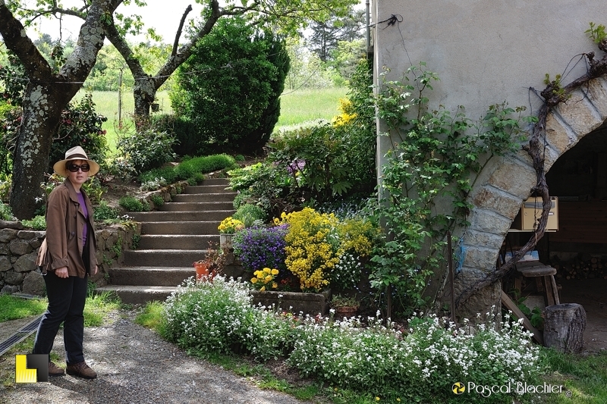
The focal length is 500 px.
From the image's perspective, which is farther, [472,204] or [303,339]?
[472,204]

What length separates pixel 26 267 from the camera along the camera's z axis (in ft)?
21.0

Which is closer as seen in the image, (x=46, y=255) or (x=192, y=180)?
(x=46, y=255)

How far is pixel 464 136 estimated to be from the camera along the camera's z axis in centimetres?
551

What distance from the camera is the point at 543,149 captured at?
5367 mm

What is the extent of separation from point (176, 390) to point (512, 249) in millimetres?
4812

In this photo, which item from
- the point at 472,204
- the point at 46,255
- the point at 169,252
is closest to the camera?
the point at 46,255

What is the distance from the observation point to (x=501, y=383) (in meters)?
4.08

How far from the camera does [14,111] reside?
29.1 feet

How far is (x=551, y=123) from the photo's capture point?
5.41m

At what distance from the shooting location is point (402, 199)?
17.8 feet

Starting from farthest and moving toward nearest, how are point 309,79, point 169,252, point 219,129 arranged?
1. point 309,79
2. point 219,129
3. point 169,252

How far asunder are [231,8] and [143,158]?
456 cm

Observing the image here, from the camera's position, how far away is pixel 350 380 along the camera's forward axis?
4.14 meters

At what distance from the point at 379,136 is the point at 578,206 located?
525 centimetres

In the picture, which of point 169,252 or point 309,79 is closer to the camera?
point 169,252

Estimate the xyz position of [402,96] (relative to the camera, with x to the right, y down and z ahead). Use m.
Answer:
(1.08, -1.15, 5.48)

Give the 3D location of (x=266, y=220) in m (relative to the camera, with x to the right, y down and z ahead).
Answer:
(-0.57, 0.29, 7.73)

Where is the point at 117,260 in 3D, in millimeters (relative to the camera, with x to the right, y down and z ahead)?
(-2606, 821, 7070)

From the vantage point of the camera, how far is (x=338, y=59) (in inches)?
1156

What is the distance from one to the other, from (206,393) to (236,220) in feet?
10.5

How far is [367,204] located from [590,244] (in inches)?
220

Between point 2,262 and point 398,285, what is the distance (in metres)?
4.99
